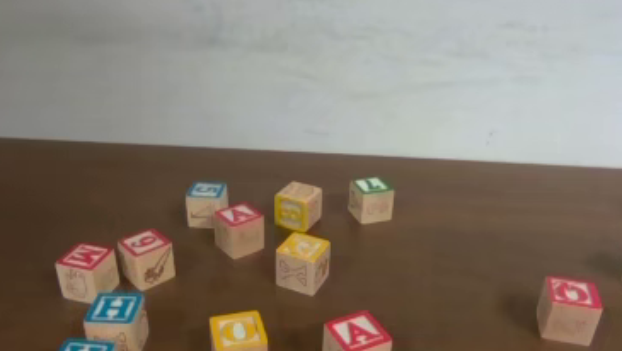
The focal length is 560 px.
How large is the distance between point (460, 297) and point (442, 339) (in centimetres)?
5.2

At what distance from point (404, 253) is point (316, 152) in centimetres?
21.9

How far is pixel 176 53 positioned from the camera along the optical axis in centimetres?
60.3

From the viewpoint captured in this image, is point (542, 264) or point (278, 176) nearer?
point (542, 264)

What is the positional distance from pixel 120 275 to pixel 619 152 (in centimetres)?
52.7

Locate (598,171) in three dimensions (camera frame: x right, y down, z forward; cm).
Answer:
(31.1, -0.3, 61.1)

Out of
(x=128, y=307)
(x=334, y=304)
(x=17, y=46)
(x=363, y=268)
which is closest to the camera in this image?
(x=128, y=307)

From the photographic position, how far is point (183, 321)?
366 millimetres

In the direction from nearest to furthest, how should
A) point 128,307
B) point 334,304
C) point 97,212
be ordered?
1. point 128,307
2. point 334,304
3. point 97,212

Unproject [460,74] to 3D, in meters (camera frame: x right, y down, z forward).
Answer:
(0.154, -0.103, 0.587)

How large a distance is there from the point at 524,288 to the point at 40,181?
467mm

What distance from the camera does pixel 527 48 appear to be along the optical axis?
0.57m

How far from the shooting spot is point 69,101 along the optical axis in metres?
0.64

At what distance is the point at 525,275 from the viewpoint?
43.0 centimetres

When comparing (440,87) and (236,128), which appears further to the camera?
(236,128)

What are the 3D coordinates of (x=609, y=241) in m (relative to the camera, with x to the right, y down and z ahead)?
(0.255, 0.057, 0.478)

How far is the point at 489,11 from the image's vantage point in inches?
21.98

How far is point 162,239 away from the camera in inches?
15.85

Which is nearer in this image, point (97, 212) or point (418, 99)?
point (97, 212)

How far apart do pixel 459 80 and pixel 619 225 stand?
8.18 inches

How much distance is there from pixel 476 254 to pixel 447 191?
0.11 m

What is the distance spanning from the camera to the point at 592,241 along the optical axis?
47.8 cm

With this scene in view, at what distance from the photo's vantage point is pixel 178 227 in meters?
0.48
